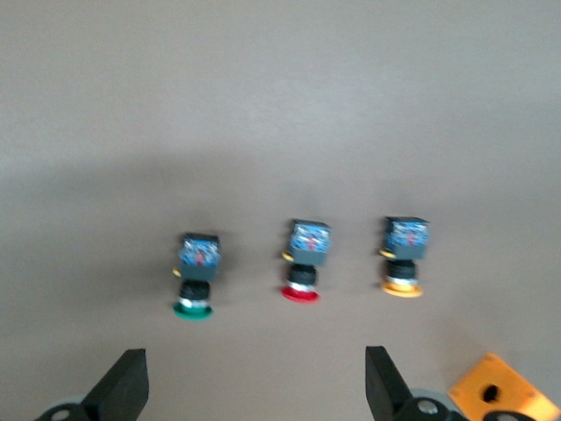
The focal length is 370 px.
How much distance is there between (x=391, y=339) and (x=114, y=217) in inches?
12.50

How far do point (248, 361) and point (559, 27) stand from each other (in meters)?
0.460

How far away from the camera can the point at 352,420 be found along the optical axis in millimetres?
424

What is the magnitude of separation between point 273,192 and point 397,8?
0.205 meters

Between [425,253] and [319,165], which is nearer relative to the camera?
[319,165]

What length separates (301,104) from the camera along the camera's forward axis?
1.150 ft

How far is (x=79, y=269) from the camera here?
0.356 m

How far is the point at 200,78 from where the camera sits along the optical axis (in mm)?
336

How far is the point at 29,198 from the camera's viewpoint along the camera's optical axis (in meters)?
0.339

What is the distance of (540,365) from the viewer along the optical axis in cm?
43.9

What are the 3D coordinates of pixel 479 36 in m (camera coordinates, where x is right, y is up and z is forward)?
(0.191, 0.168, 0.357)

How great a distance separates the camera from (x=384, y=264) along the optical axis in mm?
391

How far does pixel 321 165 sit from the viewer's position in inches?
14.31

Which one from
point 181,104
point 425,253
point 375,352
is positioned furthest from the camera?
point 425,253

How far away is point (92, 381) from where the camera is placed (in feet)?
1.239

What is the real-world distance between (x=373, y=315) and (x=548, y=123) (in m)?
0.271

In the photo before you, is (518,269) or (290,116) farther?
(518,269)

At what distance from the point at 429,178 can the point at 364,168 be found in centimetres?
7.0

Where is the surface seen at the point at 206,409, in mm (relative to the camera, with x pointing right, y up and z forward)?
(-81, -218, 399)

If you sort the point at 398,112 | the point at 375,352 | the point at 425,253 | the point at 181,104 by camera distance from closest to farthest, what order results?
the point at 375,352 < the point at 181,104 < the point at 398,112 < the point at 425,253

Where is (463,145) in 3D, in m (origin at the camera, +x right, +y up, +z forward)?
(0.186, 0.066, 0.377)

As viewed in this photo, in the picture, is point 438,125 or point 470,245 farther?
point 470,245

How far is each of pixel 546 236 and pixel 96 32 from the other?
0.495 meters
